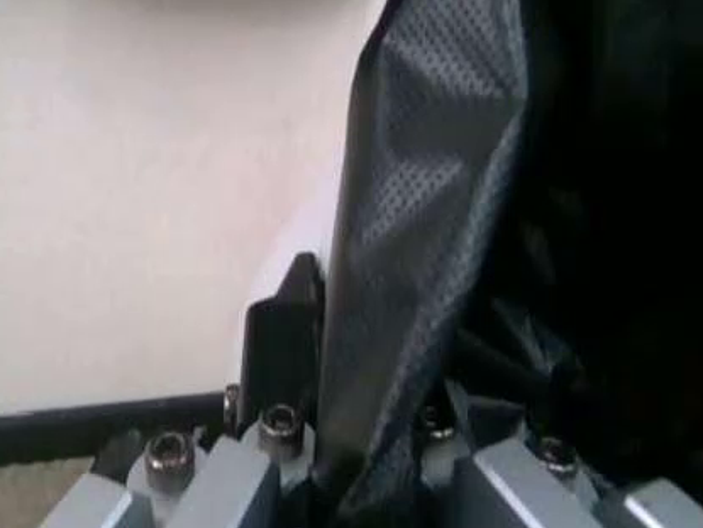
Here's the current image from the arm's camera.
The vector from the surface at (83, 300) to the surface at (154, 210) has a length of 9.3 cm.
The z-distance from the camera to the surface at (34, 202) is 42.1 cm.
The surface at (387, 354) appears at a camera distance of 8.8 cm.
